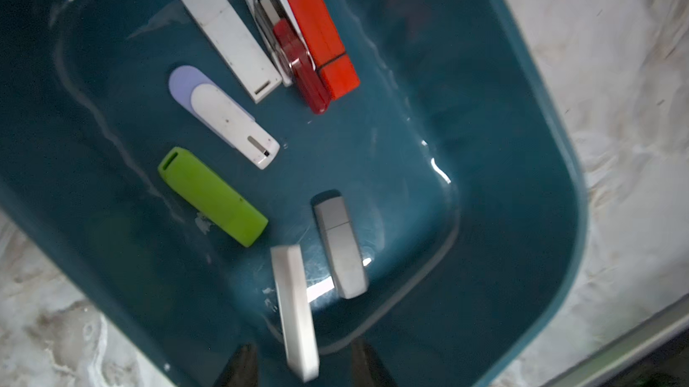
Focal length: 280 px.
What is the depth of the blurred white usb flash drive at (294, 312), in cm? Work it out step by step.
True size ~ 1.5 cm
Edges: (279, 315), (310, 311)
Apparent size = sqrt((310 - 279)**2 + (315 - 311)**2) = 31 px
Depth = focal length * true size / apparent size = 280 * 1.5 / 31 = 13.5 cm
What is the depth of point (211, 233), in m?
0.149
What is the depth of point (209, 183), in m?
0.141
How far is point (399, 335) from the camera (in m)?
0.155
